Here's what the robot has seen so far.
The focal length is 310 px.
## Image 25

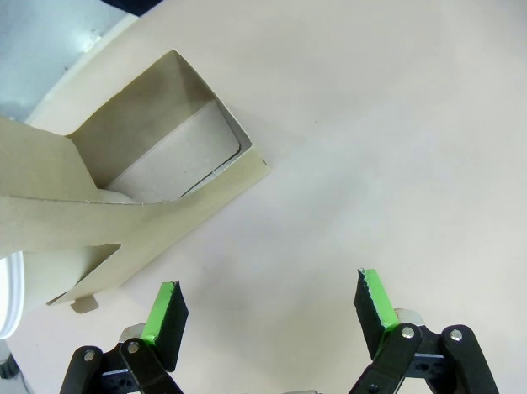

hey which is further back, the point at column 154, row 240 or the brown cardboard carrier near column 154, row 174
The brown cardboard carrier near column 154, row 174
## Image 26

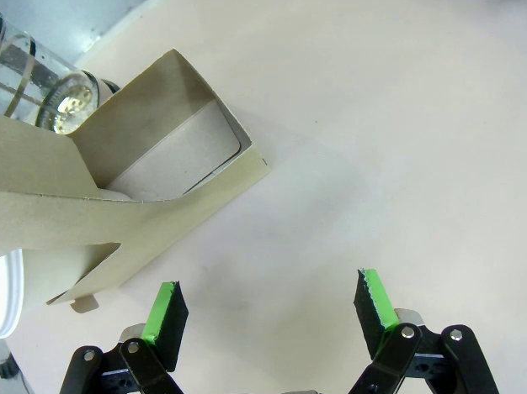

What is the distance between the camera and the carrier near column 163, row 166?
267 mm
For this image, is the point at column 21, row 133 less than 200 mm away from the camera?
Yes
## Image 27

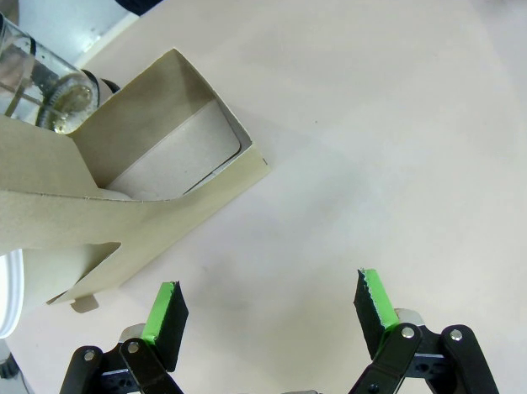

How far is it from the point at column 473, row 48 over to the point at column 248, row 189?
270 mm
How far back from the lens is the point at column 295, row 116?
252 mm
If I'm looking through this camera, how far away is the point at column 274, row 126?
254 mm
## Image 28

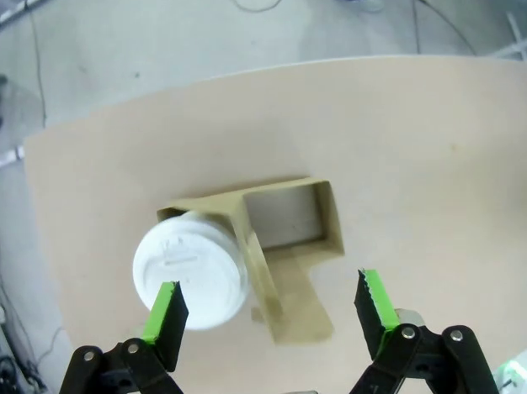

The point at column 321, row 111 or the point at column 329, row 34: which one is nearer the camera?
The point at column 321, row 111
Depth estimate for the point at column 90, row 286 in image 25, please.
200 mm
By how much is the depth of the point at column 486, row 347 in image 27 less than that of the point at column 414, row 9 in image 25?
46 mm
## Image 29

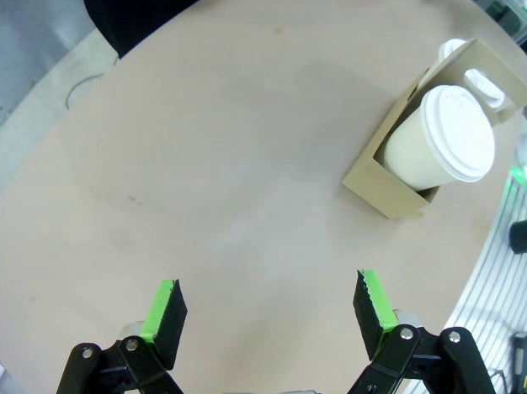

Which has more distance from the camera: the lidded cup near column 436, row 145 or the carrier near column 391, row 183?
The carrier
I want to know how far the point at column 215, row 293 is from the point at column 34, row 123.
1676 mm
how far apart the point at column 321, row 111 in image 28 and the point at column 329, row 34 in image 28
987 mm
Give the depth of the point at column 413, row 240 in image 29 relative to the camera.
374 mm
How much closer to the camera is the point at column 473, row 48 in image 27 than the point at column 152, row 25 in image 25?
60 mm
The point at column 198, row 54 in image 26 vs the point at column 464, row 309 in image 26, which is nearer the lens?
The point at column 464, row 309 in image 26
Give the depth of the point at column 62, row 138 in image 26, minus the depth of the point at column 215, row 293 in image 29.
-160 mm
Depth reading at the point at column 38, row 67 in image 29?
1439 mm
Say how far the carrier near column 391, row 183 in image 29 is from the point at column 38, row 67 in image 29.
2108 mm
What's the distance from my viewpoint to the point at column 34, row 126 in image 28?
1194 mm
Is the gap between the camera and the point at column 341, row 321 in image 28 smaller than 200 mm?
No
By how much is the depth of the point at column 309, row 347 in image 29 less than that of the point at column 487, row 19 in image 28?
809 mm
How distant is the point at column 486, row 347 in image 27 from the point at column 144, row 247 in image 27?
309 mm
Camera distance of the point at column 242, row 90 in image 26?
263 mm
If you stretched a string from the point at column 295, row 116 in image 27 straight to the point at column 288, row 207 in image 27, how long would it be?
78 mm
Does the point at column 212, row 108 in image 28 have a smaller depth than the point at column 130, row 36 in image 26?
No
